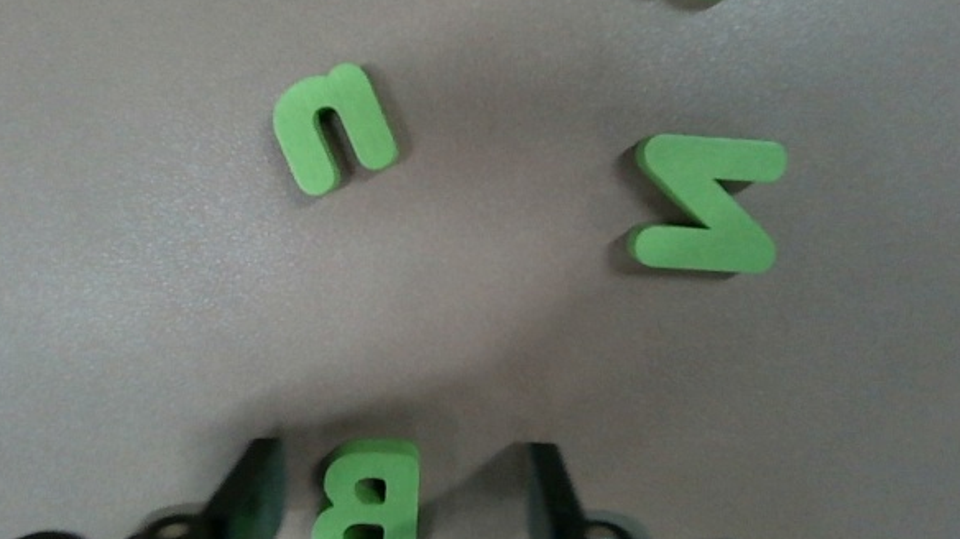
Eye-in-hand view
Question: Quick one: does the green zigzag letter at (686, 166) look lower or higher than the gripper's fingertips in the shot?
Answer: The green zigzag letter at (686, 166) is higher in the shot.

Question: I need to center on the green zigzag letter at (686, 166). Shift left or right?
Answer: Right, judging by the image.

